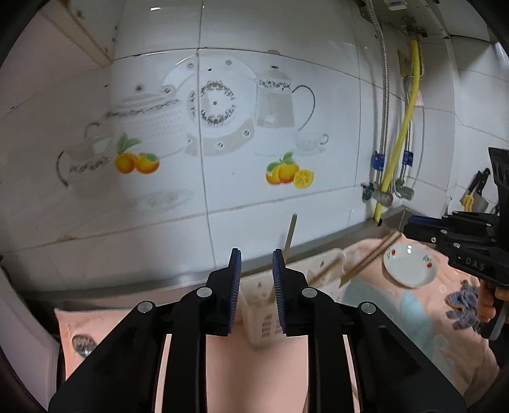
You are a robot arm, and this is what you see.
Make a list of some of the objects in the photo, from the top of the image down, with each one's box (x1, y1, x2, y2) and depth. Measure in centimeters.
1. white plate: [383, 244, 438, 288], 41.7 cm
2. white plastic basket: [239, 248, 345, 347], 23.9 cm

